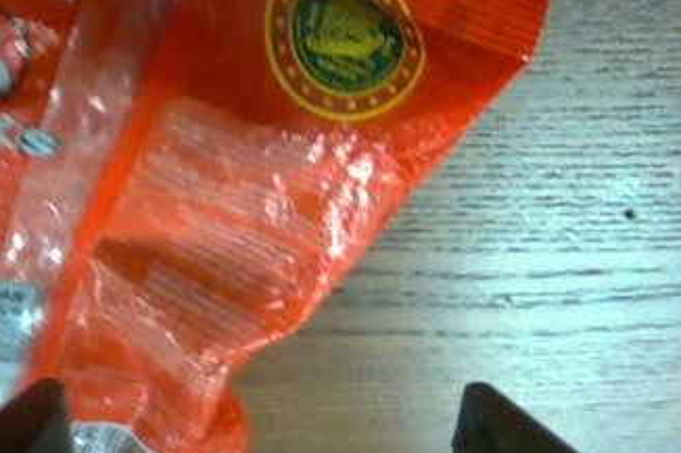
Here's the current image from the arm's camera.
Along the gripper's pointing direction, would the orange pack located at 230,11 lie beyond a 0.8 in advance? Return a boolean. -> True
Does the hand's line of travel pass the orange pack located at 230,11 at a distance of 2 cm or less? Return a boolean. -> False
